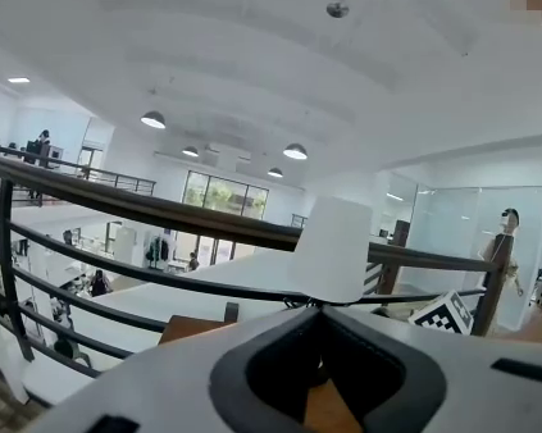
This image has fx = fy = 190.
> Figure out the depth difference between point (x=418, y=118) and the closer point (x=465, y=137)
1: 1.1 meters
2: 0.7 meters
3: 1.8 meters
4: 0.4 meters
2
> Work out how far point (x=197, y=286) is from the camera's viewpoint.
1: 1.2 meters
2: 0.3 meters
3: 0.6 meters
3
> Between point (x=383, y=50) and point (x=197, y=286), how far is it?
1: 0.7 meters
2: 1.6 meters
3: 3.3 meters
3
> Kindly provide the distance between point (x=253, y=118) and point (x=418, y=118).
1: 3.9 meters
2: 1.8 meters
1
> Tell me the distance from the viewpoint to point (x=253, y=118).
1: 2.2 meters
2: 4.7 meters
2
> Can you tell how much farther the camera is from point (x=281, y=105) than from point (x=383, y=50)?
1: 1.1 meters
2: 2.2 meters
2
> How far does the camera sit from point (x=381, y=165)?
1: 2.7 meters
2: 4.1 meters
1
